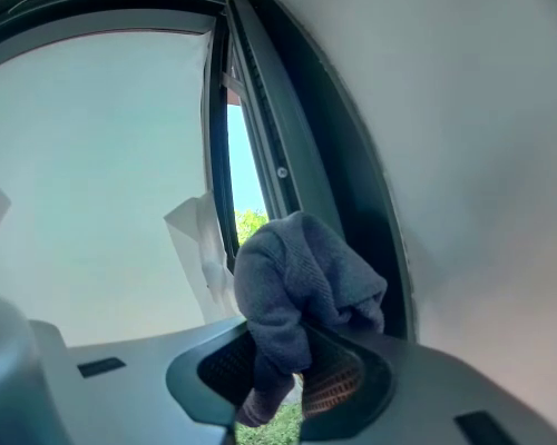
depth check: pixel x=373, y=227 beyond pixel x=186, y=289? no
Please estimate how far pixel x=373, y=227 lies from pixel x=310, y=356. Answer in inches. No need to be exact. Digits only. 4
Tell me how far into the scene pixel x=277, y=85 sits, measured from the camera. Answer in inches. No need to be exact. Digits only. 5
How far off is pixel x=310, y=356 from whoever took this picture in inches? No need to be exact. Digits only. 3
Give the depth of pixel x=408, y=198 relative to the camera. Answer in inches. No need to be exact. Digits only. 3
